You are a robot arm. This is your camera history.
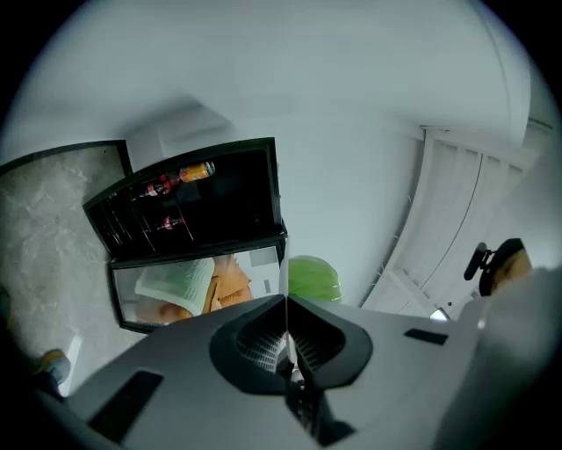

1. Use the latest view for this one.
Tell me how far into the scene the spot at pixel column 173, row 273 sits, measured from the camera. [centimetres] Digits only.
54.2
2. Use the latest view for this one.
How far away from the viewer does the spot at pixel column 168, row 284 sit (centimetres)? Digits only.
48.9
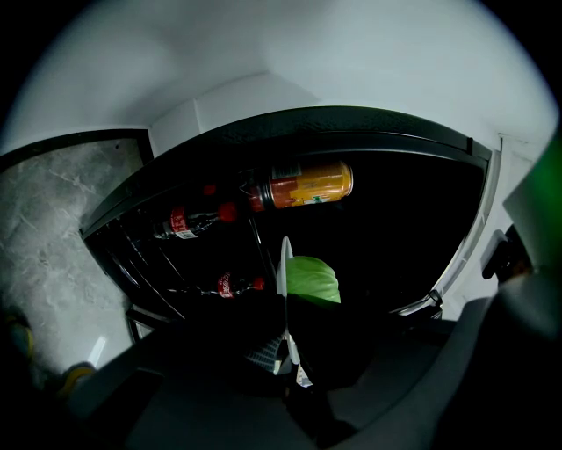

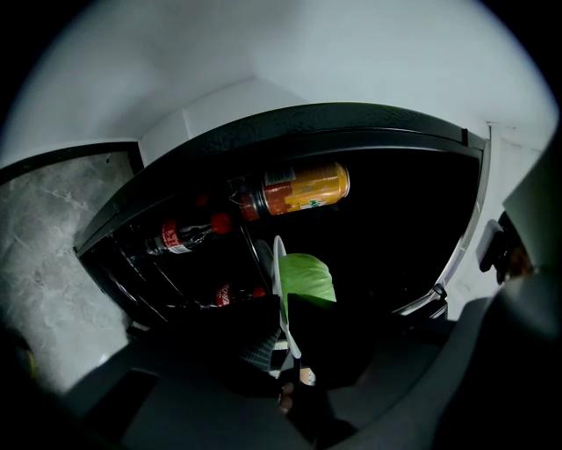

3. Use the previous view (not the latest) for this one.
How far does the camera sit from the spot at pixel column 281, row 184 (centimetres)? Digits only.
14.4
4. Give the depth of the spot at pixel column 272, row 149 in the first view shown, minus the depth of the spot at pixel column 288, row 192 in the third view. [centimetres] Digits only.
25.8
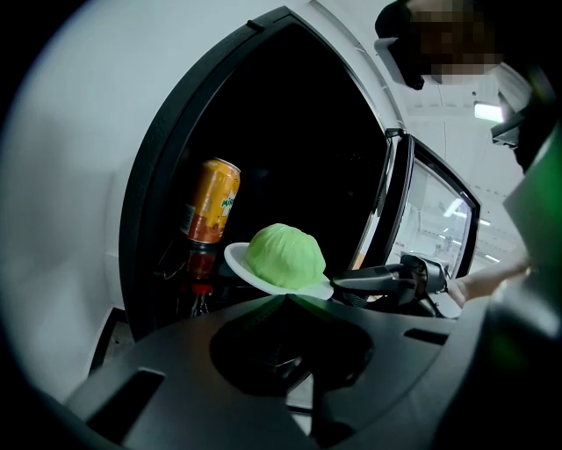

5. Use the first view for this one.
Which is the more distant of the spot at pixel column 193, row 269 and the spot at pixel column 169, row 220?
spot at pixel column 193, row 269
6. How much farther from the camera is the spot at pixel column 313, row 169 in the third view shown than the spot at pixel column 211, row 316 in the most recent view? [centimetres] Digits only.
8.2
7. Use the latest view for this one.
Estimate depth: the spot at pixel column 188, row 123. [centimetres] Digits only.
7.4
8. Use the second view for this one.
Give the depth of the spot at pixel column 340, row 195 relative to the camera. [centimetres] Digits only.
15.1
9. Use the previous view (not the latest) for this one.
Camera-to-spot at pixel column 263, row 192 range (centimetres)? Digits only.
14.0
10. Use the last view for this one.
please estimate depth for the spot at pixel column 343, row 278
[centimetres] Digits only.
15.9
